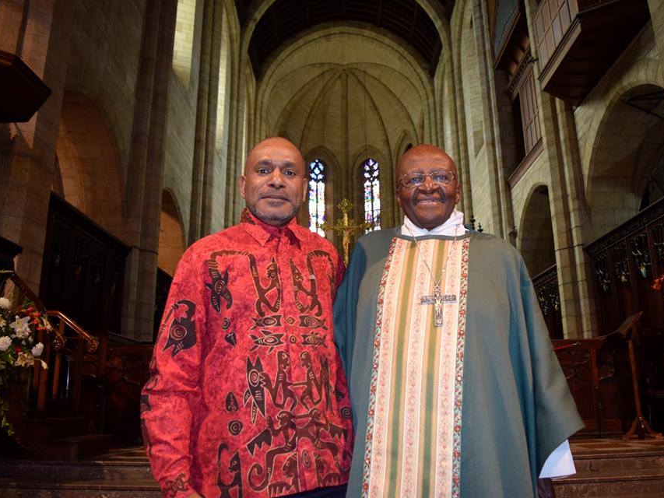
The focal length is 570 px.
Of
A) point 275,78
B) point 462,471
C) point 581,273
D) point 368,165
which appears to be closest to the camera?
point 462,471

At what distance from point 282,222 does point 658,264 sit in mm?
6780

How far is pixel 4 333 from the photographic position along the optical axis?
3831 millimetres

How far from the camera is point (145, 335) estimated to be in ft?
29.1

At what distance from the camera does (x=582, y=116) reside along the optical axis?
920 cm

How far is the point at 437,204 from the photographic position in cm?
181

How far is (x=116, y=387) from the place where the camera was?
5970 mm

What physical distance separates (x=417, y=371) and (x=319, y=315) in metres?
0.33

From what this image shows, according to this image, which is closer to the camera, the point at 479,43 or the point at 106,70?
the point at 106,70

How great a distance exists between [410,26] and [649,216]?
1543cm

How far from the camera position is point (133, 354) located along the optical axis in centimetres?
606

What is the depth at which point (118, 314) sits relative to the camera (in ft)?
28.3

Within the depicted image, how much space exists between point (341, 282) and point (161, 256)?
35.9ft

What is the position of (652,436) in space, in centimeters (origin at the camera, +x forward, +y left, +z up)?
(521, -299, -174)

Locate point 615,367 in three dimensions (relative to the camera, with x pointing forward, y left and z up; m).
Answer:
(6.01, -3.04, -1.27)

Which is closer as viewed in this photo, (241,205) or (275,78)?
(241,205)

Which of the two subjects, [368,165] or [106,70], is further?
[368,165]

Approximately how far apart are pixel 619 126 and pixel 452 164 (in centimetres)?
801

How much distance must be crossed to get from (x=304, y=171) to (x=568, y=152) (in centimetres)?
866

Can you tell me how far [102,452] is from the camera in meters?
4.71

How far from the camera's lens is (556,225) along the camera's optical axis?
365 inches

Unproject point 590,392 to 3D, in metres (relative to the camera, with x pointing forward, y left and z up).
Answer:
(6.03, -2.78, -1.54)

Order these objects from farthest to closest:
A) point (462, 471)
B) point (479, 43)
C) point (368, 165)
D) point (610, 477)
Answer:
point (368, 165), point (479, 43), point (610, 477), point (462, 471)
